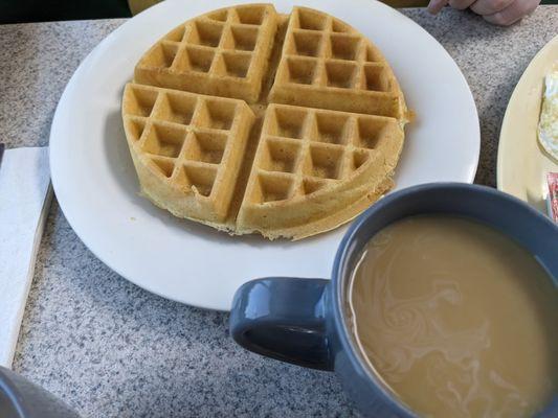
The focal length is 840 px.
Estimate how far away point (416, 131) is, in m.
0.52
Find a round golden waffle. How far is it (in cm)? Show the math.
Pixel: (265, 121)
Edges: (123, 115), (401, 128)
Span in pixels = sqrt((401 - 123)^2 + (128 - 115)^2) = 278 px
Real span ≈ 17.6 cm
Distance = focal length * real span / span in pixels = 840 * 17.6 / 278 = 53.2 cm
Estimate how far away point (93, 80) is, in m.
0.55
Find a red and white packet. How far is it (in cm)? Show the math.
Pixel: (553, 195)
Edges: (552, 172), (554, 221)
Span in pixels = sqrt((554 - 552)^2 + (221 - 172)^2) = 49 px
Real span ≈ 2.8 cm
Distance = focal length * real span / span in pixels = 840 * 2.8 / 49 = 48.0 cm
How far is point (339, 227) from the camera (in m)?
0.48
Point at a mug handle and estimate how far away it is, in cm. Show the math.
Pixel: (284, 320)
Edges: (235, 296), (328, 343)
Span in pixels = sqrt((328 - 235)^2 + (343 - 296)^2) = 104 px
Real span ≈ 4.5 cm
Distance = focal length * real span / span in pixels = 840 * 4.5 / 104 = 36.3 cm
